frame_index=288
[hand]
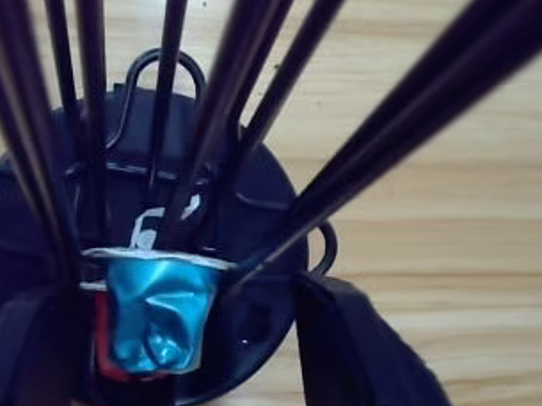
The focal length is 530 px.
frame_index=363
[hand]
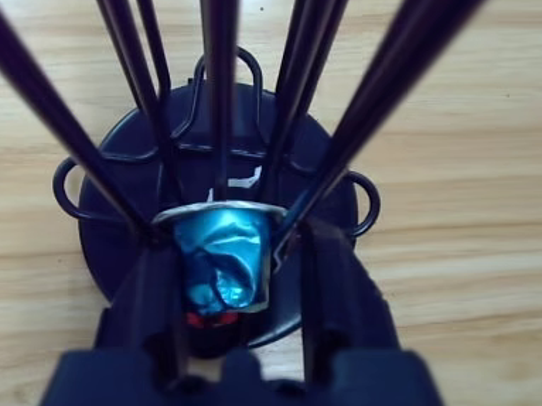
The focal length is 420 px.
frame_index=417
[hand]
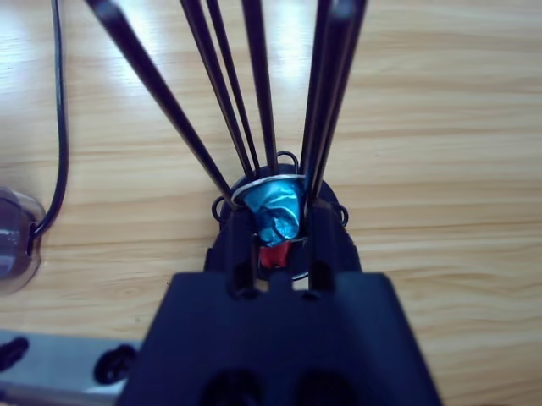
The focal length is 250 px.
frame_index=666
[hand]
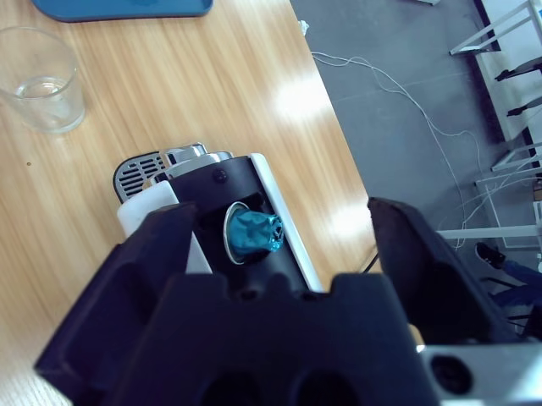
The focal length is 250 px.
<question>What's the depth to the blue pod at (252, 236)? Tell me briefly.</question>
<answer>It's 13.6 centimetres away.</answer>
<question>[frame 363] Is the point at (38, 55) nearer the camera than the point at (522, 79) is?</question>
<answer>Yes.</answer>
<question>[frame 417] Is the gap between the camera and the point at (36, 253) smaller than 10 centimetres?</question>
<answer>No.</answer>
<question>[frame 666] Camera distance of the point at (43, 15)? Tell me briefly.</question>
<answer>28.9 centimetres or so.</answer>
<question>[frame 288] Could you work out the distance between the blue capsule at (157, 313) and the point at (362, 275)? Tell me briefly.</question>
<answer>11.1 centimetres</answer>
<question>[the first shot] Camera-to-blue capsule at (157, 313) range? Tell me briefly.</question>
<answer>Depth: 10.6 centimetres.</answer>
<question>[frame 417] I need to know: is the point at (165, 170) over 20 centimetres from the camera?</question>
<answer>Yes.</answer>
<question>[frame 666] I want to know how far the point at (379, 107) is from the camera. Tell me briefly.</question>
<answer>Roughly 185.7 centimetres.</answer>
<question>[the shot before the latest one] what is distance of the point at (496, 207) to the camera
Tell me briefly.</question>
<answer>Maybe 25.1 centimetres.</answer>
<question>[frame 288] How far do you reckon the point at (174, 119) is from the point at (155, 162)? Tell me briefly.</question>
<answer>approx 2.4 centimetres</answer>
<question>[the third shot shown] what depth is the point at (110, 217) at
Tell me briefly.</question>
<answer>23.5 centimetres, roughly.</answer>
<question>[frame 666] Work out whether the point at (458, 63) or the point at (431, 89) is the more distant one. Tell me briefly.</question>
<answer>Looks like the point at (458, 63).</answer>
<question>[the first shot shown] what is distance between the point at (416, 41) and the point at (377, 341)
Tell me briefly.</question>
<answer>The distance is about 18.3 centimetres.</answer>
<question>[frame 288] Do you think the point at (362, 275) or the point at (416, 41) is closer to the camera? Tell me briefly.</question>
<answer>Pretty sure it's the point at (362, 275).</answer>
